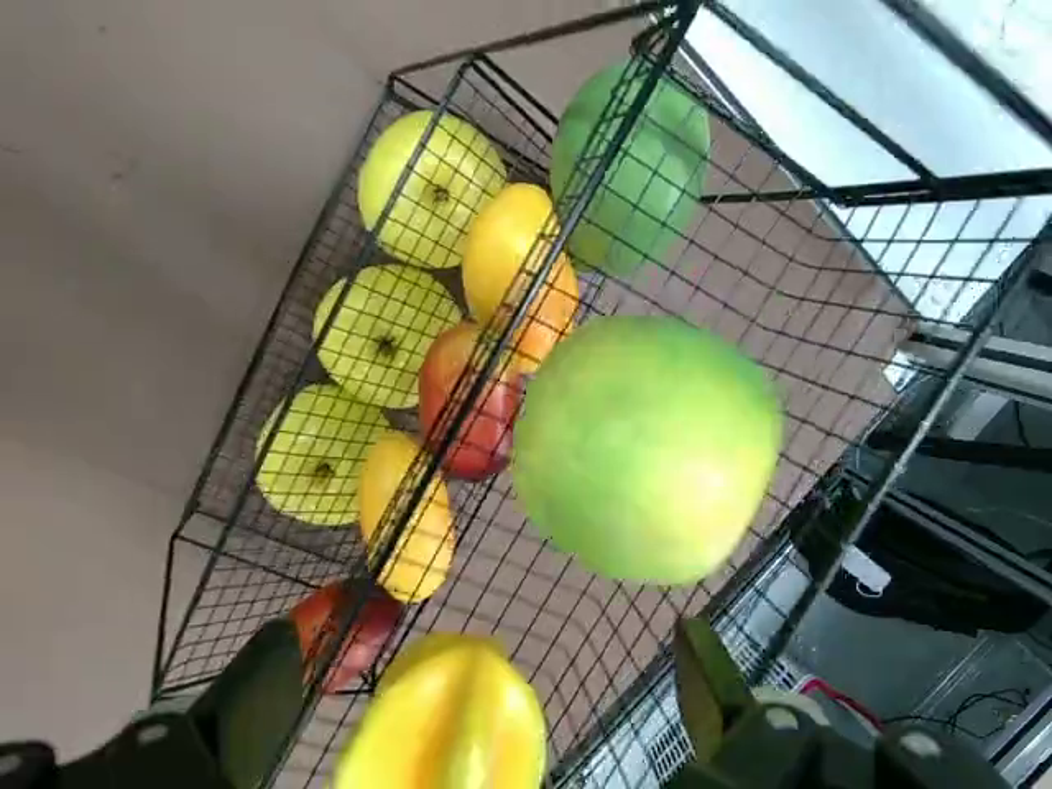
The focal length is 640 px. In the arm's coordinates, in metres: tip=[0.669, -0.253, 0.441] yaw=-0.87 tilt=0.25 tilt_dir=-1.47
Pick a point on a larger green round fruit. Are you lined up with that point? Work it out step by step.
Larger green round fruit: at (640, 442)
Where the gripper would land: (436, 401)
Offset right in the image ~ 0.053 m
Offset up in the image ~ 0.027 m, after correcting for the viewing angle (in raw pixels, the point is below the landing spot)
Image right, in the arm's axes = (cos(yaw), sin(yaw)) = (cos(-0.87), sin(-0.87)) = (0.645, -0.764)
Image up, in the arm's axes = (-sin(yaw), cos(yaw)) = (0.764, 0.645)
Move = offset right * image right + offset up * image up = 0.053 * (0.645, -0.764) + 0.027 * (0.764, 0.645) = (0.055, -0.023) m
Goal = tip + move = (0.669, -0.253) + (0.055, -0.023) = (0.724, -0.276) m
Distance to move = sqrt(0.055**2 + (-0.023)**2) = 0.060 m
Lined up (within 0.02 m)? 0.060 >= 0.02, so no
